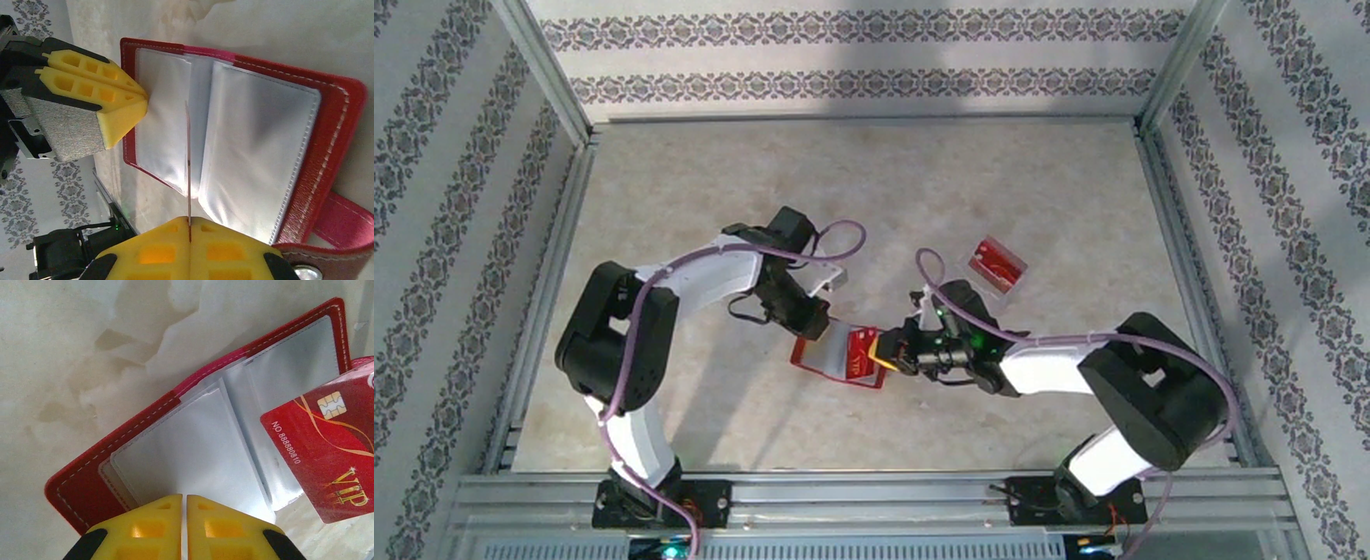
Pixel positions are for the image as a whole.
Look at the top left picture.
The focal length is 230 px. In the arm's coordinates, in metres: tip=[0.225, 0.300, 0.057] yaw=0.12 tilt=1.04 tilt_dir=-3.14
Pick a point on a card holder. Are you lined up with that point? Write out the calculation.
Card holder: at (257, 134)
Where the gripper would land, going straight down: (259, 199)
Offset right in the picture ≈ -0.005 m
Offset up in the picture ≈ 0.033 m
Picture right, in the arm's axes = (cos(yaw), sin(yaw)) = (cos(0.12), sin(0.12)) = (0.993, 0.120)
Picture up, in the arm's axes = (-sin(yaw), cos(yaw)) = (-0.120, 0.993)
Move = offset right · picture right + offset up · picture up = -0.005 · (0.993, 0.120) + 0.033 · (-0.120, 0.993) = (-0.009, 0.032) m
Goal = tip + move = (0.225, 0.300) + (-0.009, 0.032) = (0.216, 0.332) m
Length of the move = √((-0.009)² + 0.032²) = 0.033 m
Lined up (within 0.02 m)? 0.033 ≥ 0.02, so no
